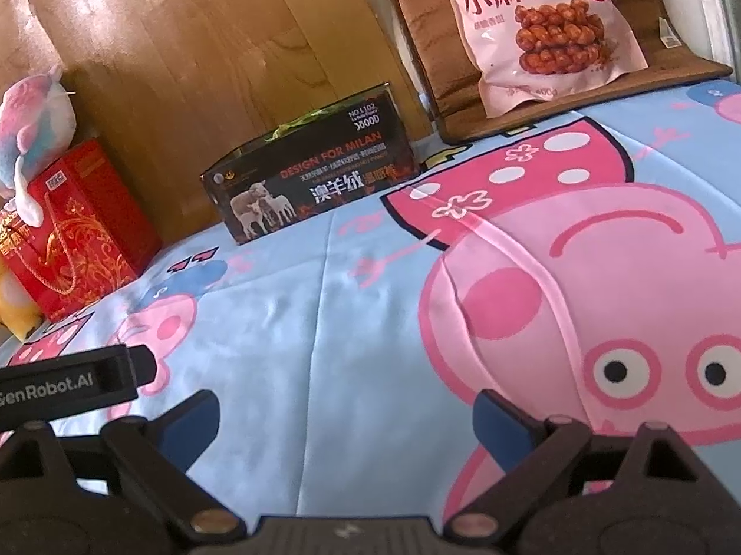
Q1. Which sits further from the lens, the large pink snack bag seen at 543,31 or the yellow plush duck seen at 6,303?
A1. yellow plush duck

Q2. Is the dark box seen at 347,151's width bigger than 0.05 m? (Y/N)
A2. Y

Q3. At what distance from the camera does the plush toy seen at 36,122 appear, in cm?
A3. 41.5

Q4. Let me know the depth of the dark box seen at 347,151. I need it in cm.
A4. 37.6

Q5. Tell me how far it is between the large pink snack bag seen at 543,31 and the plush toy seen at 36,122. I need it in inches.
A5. 23.0

